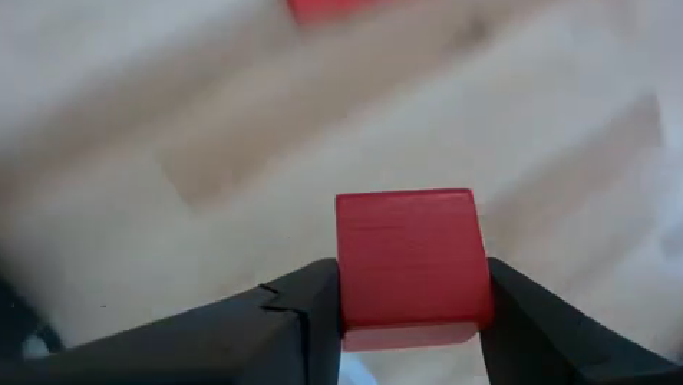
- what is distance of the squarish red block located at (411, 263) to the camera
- About 92 millimeters.
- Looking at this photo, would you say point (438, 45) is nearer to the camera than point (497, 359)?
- no
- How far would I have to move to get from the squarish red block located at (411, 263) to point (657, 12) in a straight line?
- Somewhere around 326 millimeters.
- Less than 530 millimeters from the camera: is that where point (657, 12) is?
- yes
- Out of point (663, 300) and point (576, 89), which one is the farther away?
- Point (663, 300) lies farther out.
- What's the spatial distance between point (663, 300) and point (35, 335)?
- Roughly 437 millimeters in a straight line.
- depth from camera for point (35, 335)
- I'd estimate 209 millimeters.
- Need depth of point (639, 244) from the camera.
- That's 347 millimeters.
